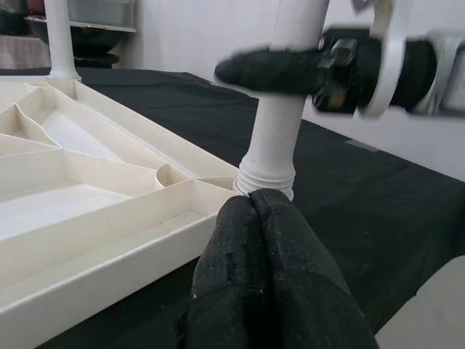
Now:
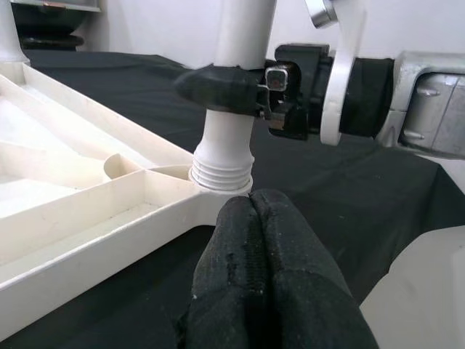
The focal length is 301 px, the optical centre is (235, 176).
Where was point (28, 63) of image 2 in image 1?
[80, 80]
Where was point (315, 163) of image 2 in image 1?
[343, 180]
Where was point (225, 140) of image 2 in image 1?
[268, 155]
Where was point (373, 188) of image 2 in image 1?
[400, 205]
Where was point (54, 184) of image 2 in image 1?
[109, 190]
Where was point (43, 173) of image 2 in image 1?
[100, 179]
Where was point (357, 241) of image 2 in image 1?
[387, 255]
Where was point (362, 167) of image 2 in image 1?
[390, 185]
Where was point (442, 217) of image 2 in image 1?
out of view
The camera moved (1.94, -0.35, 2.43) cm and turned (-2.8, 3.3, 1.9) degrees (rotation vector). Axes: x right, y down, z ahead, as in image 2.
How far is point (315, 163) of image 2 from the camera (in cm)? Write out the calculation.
Match in image 1: (343, 180)
Lens distortion: small
Without the rotation = (343, 180) rotated by (2.8, -3.3, -1.9) degrees = (324, 162)
Shift in x = 324 - 315 = 9 px, too small to triangulate
Depth by eye ≈ 42.2 cm
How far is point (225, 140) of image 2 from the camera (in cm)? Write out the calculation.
Match in image 1: (268, 155)
Lens distortion: small
Without the rotation = (268, 155) rotated by (2.8, -3.3, -1.9) degrees = (250, 139)
Shift in x = 250 - 225 = 25 px
Pixels from centre = 250 - 235 = 15 px
Depth = (focal length · move right - pixels from centre · move ahead) / shift = (301 · 1.94 - 15 · 2.43) / 25 = (583.94 - 36.45) / 25 = 547.49 / 25 = 21.9 cm
